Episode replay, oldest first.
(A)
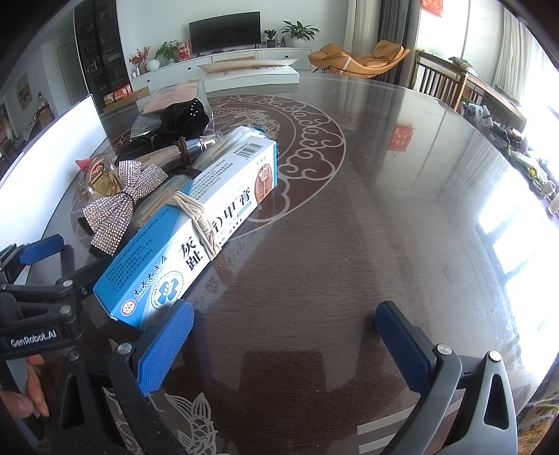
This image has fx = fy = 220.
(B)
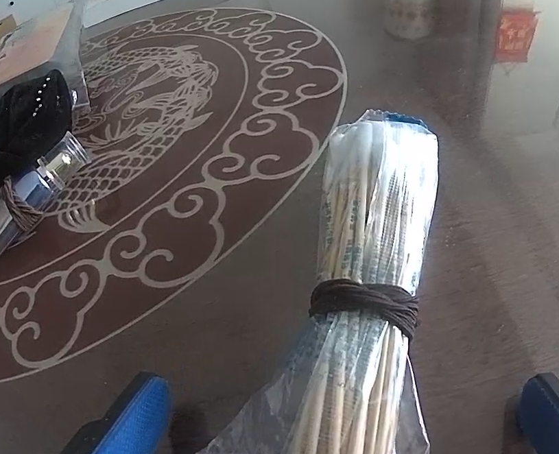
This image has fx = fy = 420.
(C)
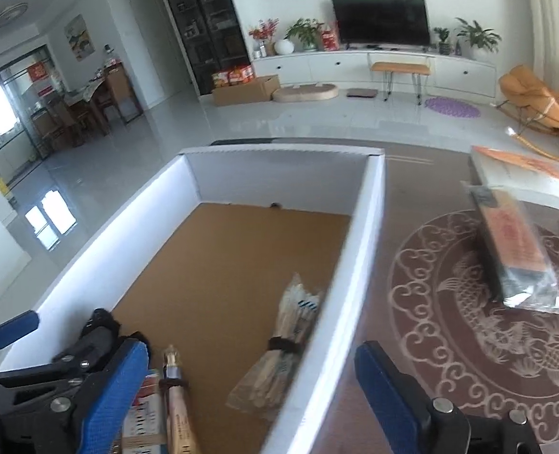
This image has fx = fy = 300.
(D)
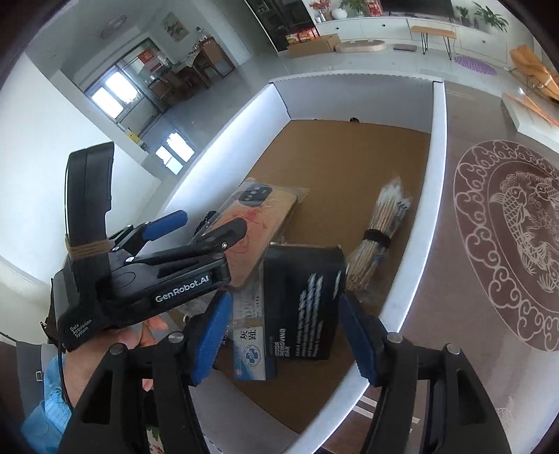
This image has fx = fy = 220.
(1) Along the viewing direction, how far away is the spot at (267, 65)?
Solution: About 243.0 cm.
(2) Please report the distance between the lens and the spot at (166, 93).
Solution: About 335.1 cm.
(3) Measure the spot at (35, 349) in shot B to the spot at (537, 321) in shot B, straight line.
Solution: About 18.7 cm.
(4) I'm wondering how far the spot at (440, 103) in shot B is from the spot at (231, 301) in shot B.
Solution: About 14.3 cm.
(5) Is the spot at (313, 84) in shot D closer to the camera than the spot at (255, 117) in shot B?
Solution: No.
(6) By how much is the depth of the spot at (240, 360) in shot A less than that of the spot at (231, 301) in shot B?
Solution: 4.3 cm.
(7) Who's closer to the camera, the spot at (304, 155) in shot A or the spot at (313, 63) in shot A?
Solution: The spot at (304, 155) in shot A.
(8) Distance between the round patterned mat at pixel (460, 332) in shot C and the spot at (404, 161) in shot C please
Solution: About 32.3 cm.
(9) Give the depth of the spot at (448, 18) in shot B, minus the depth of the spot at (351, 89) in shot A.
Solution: -9.0 cm.
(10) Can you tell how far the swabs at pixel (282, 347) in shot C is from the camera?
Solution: About 24.1 cm.
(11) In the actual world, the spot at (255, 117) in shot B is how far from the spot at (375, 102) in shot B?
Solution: About 6.2 cm.
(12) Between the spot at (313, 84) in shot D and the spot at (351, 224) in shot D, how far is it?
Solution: About 27.5 cm.
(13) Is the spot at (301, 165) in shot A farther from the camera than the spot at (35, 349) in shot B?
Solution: Yes.
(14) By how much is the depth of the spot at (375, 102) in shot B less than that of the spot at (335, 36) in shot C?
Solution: 222.4 cm.
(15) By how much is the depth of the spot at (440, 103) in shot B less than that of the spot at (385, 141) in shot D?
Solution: 8.6 cm.
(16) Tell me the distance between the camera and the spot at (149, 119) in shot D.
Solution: About 350.7 cm.
